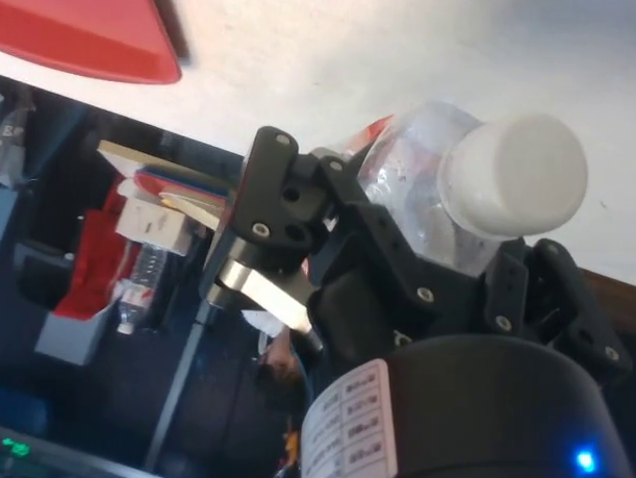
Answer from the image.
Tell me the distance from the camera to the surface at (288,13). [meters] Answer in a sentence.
The depth of the surface at (288,13) is 0.36 metres.
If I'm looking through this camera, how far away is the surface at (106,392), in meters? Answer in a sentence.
In camera coordinates, the surface at (106,392) has a depth of 4.22 metres.
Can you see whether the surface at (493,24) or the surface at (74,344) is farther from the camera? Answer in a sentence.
Comparing the surface at (74,344) and the surface at (493,24), the more distant object is the surface at (74,344).
